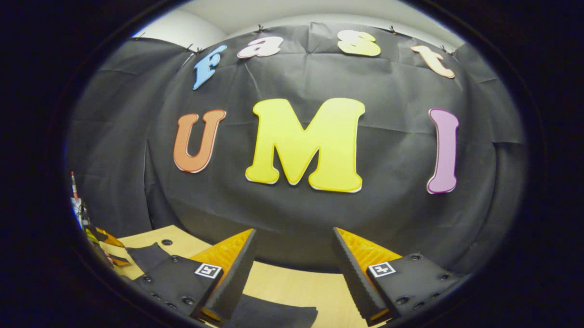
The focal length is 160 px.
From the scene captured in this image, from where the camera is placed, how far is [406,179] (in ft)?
1.13

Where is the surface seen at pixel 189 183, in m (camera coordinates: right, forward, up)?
(-0.451, 0.566, -0.094)

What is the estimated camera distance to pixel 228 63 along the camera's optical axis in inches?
24.35

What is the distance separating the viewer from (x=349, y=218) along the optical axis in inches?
15.64

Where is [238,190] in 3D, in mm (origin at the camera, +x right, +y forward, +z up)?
(-186, 503, -102)

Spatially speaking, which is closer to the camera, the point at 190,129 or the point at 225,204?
the point at 225,204

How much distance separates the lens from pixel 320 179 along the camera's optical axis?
1.407 feet

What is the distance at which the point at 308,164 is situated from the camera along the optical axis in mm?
443

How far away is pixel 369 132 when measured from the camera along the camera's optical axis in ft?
1.31

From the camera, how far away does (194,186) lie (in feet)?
1.83

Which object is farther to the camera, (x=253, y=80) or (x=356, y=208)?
(x=253, y=80)

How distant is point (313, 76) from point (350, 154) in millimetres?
356

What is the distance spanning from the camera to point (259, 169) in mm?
487

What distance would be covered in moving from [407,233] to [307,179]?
39.7 centimetres

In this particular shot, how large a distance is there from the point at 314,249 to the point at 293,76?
71.1 cm

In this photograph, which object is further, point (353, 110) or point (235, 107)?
point (235, 107)

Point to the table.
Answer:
(302, 288)

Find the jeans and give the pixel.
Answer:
(146, 255)

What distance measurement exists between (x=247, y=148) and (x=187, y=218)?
1.638 feet
